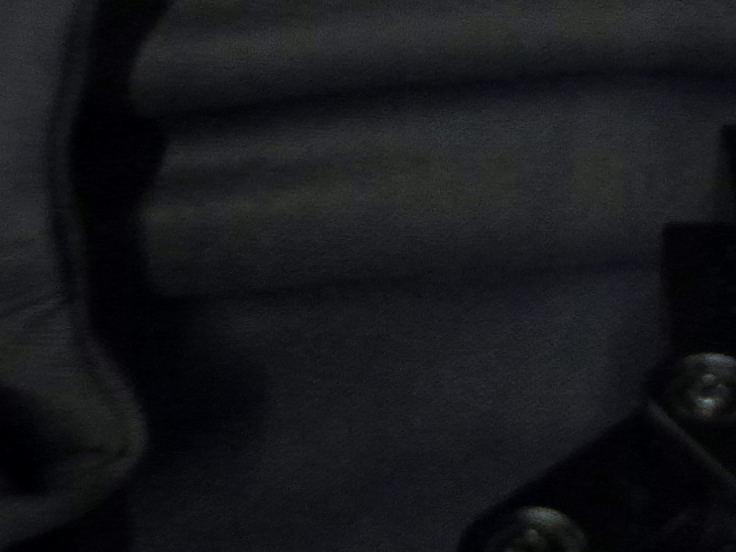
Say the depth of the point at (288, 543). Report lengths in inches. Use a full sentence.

The range from the camera to the point at (288, 543) is 8.7 in.

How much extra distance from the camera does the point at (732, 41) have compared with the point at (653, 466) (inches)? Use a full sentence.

The additional distance from the camera to the point at (732, 41), beyond the point at (653, 466), is 2.6 in.

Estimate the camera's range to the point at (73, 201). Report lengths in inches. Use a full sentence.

The estimated depth of the point at (73, 201) from the camera is 6.4 in.

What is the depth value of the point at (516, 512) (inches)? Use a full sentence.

The camera is separated from the point at (516, 512) by 4.0 in.

